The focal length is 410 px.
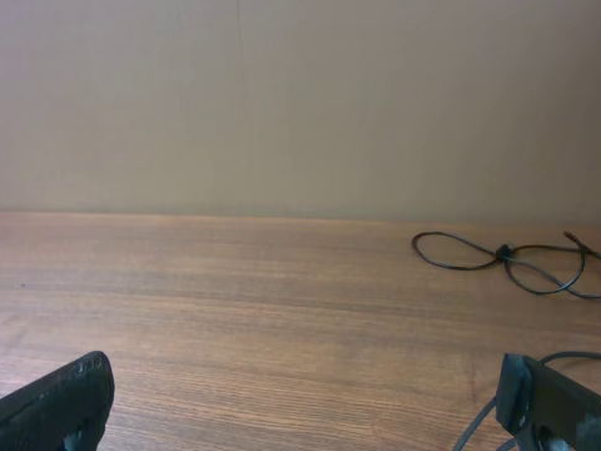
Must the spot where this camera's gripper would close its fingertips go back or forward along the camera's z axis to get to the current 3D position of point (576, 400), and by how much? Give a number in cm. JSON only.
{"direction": "back", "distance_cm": 2.5}

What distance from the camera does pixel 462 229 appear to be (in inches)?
22.71

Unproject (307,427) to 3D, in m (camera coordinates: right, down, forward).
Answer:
(0.005, 0.150, 0.299)

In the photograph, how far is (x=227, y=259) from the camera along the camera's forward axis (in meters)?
0.54

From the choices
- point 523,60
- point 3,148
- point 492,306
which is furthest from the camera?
point 3,148

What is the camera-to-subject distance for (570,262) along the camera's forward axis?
0.48 metres

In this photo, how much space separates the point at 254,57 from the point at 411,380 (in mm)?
467

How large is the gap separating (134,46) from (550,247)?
646 mm

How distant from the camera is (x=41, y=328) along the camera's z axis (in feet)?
1.42

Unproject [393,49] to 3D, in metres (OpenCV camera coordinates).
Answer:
(0.125, -0.234, 0.535)

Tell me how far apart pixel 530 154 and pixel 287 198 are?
360mm

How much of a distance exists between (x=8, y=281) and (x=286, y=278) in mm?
361

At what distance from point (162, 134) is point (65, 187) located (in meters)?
0.23

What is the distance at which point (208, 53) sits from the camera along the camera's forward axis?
58.6cm

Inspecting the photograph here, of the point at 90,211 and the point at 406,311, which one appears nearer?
the point at 406,311

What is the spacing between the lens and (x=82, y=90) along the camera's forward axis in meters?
0.65

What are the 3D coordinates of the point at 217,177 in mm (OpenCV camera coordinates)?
(-135, -79, 666)

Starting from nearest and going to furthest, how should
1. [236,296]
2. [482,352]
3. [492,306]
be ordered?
[482,352] → [492,306] → [236,296]

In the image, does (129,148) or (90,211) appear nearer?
(129,148)

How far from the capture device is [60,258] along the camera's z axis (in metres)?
0.58

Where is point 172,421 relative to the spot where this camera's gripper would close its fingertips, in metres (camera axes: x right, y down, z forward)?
(-0.101, 0.116, 0.218)

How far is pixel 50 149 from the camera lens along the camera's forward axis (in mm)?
708

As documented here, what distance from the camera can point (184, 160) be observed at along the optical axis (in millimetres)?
666

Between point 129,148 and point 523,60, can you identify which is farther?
point 129,148

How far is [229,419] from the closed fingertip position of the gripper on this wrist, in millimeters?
251

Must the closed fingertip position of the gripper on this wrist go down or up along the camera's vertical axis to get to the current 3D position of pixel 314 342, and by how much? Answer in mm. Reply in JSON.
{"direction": "down", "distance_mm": 76}

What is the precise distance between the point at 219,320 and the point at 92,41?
0.48 meters
